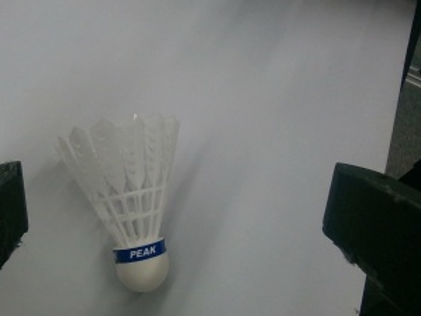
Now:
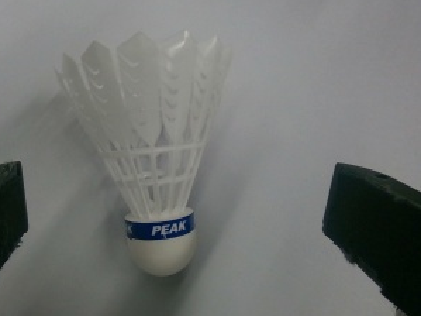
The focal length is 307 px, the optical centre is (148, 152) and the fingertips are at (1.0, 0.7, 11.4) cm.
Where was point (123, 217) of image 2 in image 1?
[112, 249]
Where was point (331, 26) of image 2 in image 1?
[277, 81]
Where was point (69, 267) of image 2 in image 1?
[72, 292]
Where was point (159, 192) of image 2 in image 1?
[132, 225]
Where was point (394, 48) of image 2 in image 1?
[333, 92]
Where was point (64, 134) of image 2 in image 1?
[66, 190]
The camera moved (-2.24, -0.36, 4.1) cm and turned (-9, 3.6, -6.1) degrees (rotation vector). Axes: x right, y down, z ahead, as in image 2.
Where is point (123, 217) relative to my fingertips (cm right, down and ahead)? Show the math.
Same point in image 1: (112, 249)
Lens distortion: small
Corrected for the turn = (112, 249) rotated by (9, -3.6, 6.1) degrees = (87, 194)
Parallax in x = 87 - 123 = -36 px
Pixels from centre = 87 - 148 = -61 px
Depth = (focal length · move right - pixels from centre · move ahead) / parallax = (307 · (-2.24) - (-61) · 4.1) / (-36) = (-687.68 - (-250.1)) / (-36) = -437.58 / (-36) = 12.2 cm
Right of the camera = (x - centre x) · depth / focal length = (123 - 148) · 12.2 / 307 = -1.0 cm
Down from the camera = (y - centre y) · depth / focal length = (217 - 152) · 12.2 / 307 = 2.6 cm
From the fingertips = (right, down, depth) - fingertips = (-1.0, 2.6, 12.2) - (1.0, 0.7, 11.4) = (-2.0, 1.9, 0.8) cm
Between the fingers? no
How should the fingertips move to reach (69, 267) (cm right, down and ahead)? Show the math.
Same point in image 1: (72, 292)
Lens distortion: small
Corrected for the turn = (72, 292) rotated by (9, -3.6, 6.1) degrees = (44, 230)
Parallax in y = 230 - 267 = -37 px
Pixels from centre = 230 - 152 = 78 px
Depth = (focal length · move down - pixels from centre · move ahead) / parallax = (307 · (-0.36) - 78 · 4.1) / (-37) = (-110.52 - 319.8) / (-37) = -430.32 / (-37) = 11.6 cm
Right of the camera = (x - centre x) · depth / focal length = (69 - 148) · 11.6 / 307 = -3.0 cm
Down from the camera = (y - centre y) · depth / focal length = (267 - 152) · 11.6 / 307 = 4.3 cm
From the fingertips = (right, down, depth) - fingertips = (-3.0, 4.3, 11.6) - (1.0, 0.7, 11.4) = (-4.0, 3.6, 0.2) cm
Between the fingers? no
